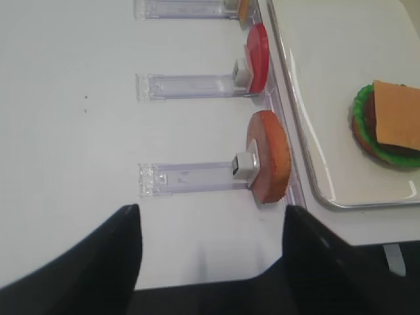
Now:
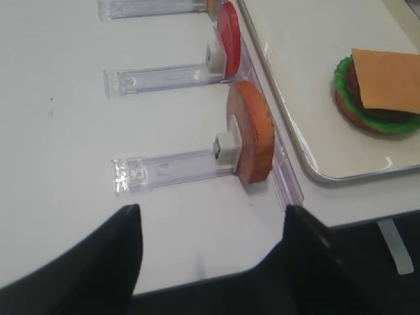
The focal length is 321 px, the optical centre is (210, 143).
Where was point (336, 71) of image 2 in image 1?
[356, 99]
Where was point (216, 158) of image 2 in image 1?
[234, 174]
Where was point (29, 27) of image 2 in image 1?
[68, 21]
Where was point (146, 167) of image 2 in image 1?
[169, 173]
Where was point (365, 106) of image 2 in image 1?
[378, 141]
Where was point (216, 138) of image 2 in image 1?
[236, 157]
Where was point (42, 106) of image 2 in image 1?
[78, 104]
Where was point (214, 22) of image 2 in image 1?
[245, 34]
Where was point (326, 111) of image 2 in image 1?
[341, 136]
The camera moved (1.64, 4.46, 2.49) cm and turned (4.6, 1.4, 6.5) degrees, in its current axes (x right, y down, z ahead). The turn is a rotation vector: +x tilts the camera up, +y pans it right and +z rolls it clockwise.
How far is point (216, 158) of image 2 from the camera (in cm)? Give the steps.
In image 1: (234, 174)
Lens distortion: small
Without the rotation = (234, 174) rotated by (-4.6, -1.4, -6.5) degrees = (231, 198)
Shift in y = 198 − 158 = 40 px
Pixels from centre = 198 − 143 = 55 px
Depth = (focal length × move down − pixels from centre × move ahead) / shift = (321 × 4.46 − 55 × 2.49) / 40 = (1431.66 − 136.95) / 40 = 1294.71 / 40 = 32.4 cm
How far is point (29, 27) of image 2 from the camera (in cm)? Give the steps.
In image 1: (68, 21)
Lens distortion: small
Without the rotation = (68, 21) rotated by (-4.6, -1.4, -6.5) degrees = (51, 65)
Shift in y = 65 − 27 = 38 px
Pixels from centre = 65 − 143 = -78 px
Depth = (focal length × move down − pixels from centre × move ahead) / shift = (321 × 4.46 − (-78) × 2.49) / 38 = (1431.66 − (-194.22)) / 38 = 1625.88 / 38 = 42.8 cm
